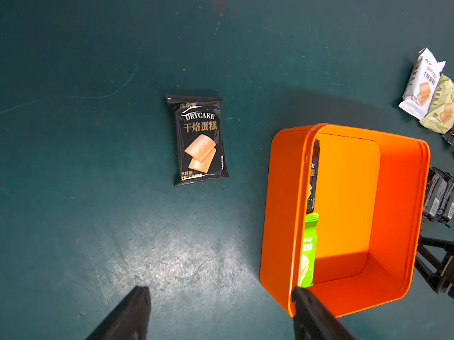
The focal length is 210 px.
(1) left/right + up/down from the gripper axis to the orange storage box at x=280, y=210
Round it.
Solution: The gripper should go 6cm to the right and 3cm down.
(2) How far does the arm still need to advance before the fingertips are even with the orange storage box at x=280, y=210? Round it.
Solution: 12cm.
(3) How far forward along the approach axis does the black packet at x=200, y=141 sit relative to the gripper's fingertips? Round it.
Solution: 12cm in the pointing direction.
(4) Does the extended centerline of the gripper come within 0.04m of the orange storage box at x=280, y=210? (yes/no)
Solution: no
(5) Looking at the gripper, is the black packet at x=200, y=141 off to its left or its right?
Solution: Left.
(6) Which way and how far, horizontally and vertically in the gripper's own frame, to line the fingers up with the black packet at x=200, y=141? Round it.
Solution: To line the gripper up with the black packet at x=200, y=141 in its own frame, it should move 2cm to the left and 3cm up.
